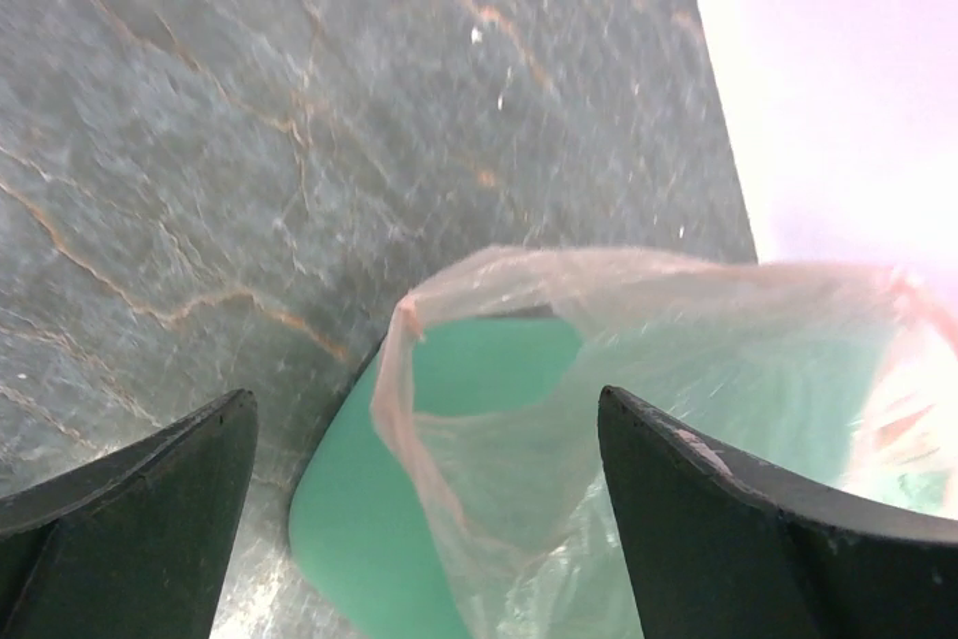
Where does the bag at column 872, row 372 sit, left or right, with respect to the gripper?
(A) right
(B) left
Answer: A
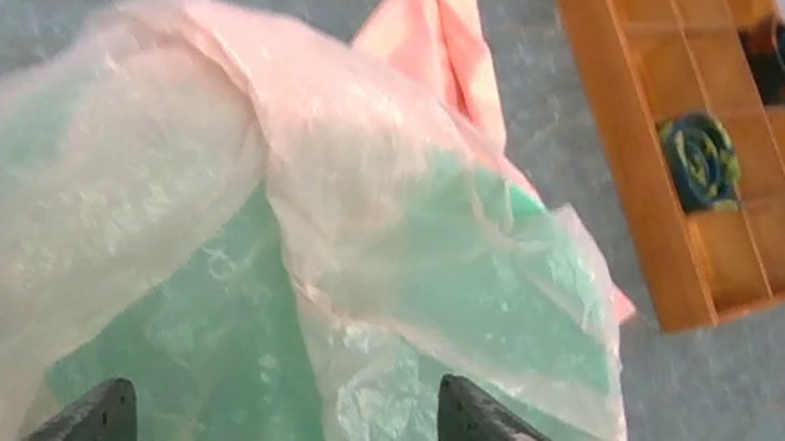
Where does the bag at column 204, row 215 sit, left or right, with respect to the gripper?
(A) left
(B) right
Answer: A
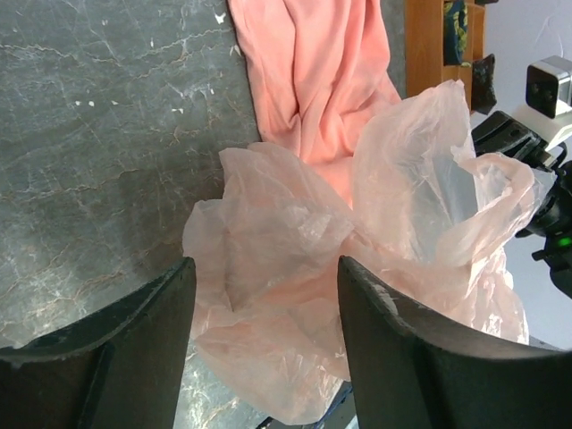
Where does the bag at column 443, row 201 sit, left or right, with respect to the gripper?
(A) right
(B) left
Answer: A
